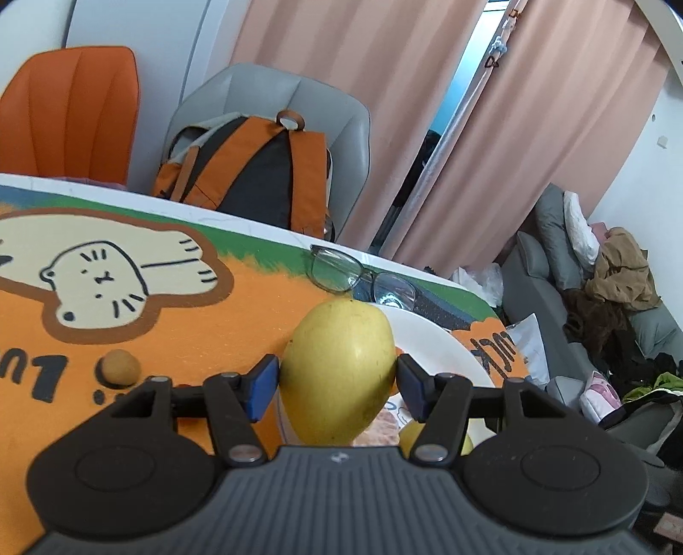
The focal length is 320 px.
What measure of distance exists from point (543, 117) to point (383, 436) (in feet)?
5.905

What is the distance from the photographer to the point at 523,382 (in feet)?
0.294

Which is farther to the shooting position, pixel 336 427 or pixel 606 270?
pixel 606 270

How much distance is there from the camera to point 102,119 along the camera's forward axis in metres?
0.588

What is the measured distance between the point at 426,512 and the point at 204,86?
2.592 ft

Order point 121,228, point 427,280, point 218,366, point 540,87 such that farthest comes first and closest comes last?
point 540,87 → point 427,280 → point 121,228 → point 218,366

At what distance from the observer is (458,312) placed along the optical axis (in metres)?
0.411

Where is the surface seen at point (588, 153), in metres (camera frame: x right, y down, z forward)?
(1.610, -0.852, 1.443)

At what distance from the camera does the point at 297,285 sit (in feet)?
1.084

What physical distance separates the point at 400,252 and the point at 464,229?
396mm

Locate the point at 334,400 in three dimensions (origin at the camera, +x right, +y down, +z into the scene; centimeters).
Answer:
(-0.1, 4.6, 12.0)

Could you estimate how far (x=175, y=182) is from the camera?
52.8cm

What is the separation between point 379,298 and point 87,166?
34.62 inches

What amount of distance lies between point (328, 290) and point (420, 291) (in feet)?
0.437

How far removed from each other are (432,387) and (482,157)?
5.285 feet

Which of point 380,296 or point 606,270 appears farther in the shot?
point 606,270

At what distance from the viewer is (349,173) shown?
0.639 m

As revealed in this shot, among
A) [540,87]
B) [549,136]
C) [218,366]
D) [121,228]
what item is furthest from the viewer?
[549,136]

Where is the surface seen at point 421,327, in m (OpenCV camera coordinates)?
(0.079, 0.040, 0.293)

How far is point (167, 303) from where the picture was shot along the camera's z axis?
0.247 m

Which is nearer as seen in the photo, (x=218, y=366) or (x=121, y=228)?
(x=218, y=366)

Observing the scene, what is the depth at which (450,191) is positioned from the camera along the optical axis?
1518mm

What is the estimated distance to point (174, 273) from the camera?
0.275 meters
